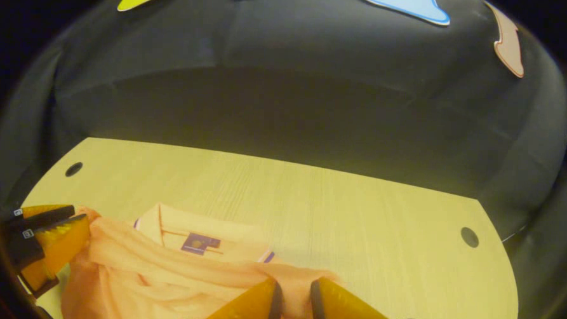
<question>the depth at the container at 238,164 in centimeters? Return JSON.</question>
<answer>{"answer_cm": null}</answer>
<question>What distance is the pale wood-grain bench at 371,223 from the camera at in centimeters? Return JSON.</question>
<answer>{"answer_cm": 24.6}</answer>
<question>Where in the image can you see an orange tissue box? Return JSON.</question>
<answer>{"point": null}</answer>
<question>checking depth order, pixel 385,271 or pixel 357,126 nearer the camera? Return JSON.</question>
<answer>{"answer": "pixel 385,271"}</answer>
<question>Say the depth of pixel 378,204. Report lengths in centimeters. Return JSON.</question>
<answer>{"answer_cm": 28.2}</answer>
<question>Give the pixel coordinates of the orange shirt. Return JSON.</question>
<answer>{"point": [155, 281]}</answer>
